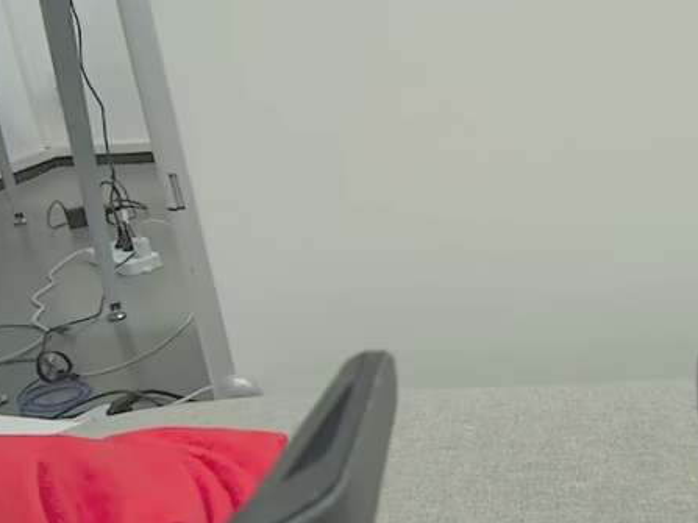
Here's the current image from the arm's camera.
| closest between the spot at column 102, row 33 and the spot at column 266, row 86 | spot at column 266, row 86 |
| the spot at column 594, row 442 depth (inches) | 15.3 |
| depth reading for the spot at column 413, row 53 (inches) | 25.8 |
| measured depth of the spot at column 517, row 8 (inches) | 24.3 |
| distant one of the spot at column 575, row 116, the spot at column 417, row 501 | spot at column 575, row 116 |
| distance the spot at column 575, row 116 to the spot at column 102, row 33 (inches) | 106.9 |
